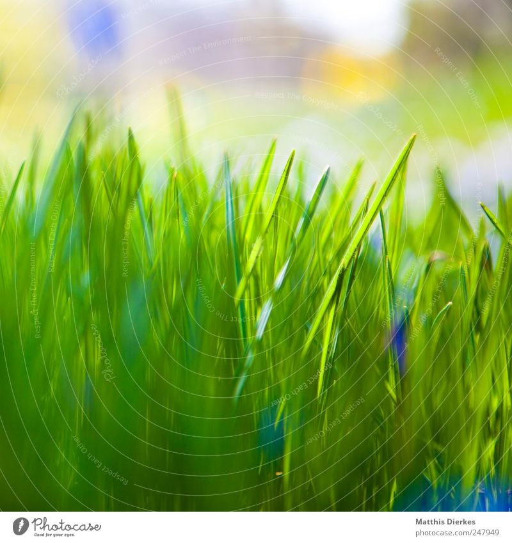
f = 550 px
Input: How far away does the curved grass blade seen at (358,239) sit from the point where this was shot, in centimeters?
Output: Depth: 16.5cm.
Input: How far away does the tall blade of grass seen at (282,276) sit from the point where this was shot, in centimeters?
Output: Depth: 16.7cm.
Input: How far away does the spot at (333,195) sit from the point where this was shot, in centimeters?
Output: Depth: 17.5cm.
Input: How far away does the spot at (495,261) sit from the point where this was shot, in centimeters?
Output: Depth: 17.6cm.
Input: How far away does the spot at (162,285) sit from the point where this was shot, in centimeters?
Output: Depth: 16.8cm.
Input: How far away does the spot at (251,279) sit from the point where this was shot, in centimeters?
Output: Depth: 16.6cm.
